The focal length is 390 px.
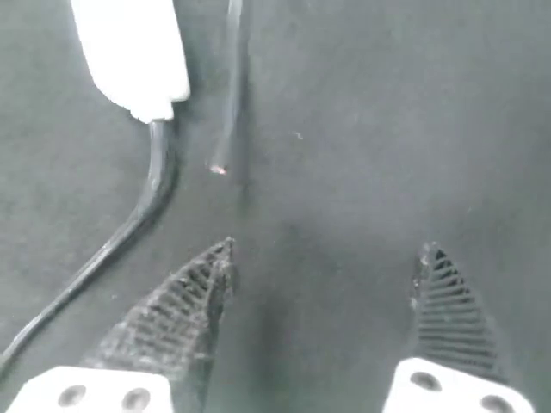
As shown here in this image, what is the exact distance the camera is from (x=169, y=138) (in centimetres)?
15.6

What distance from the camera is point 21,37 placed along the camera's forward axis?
0.16 meters

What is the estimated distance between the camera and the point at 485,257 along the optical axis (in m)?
0.16

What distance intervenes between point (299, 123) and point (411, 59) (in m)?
0.05

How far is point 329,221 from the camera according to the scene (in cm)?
15.6

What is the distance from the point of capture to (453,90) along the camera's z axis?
157 mm

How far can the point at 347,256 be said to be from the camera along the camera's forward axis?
0.511 ft

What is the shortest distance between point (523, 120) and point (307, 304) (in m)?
0.11

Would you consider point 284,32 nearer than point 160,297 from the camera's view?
No

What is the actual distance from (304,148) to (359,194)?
29 mm

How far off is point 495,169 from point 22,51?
19.5 centimetres

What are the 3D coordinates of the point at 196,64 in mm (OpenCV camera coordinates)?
(-30, -54, 157)

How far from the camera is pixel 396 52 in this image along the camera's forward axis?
6.17 inches

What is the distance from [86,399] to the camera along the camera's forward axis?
6.9 centimetres

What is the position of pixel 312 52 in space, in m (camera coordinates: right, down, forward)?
(0.017, -0.060, 0.157)

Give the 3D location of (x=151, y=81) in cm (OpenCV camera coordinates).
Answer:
(-4.2, -4.3, 14.0)

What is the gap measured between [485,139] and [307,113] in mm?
71

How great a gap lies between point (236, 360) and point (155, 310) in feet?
0.25

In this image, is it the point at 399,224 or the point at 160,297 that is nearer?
the point at 160,297

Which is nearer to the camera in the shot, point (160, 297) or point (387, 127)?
point (160, 297)

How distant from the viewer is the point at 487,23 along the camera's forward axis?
157mm
